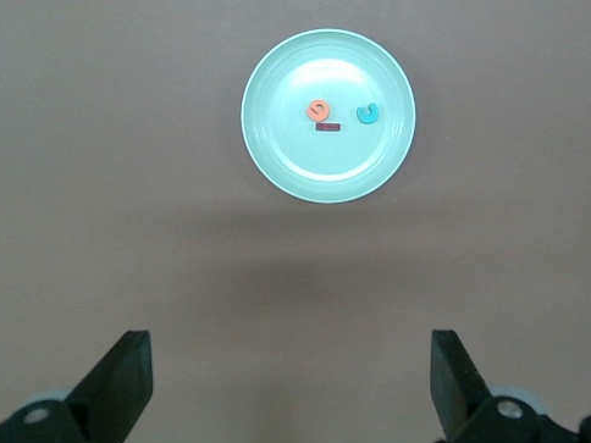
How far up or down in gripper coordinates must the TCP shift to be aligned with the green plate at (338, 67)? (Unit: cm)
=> 13.7 centimetres up.
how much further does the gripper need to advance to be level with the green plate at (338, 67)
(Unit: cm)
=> 39.6 centimetres.
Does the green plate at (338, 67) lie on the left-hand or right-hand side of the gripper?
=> Right.
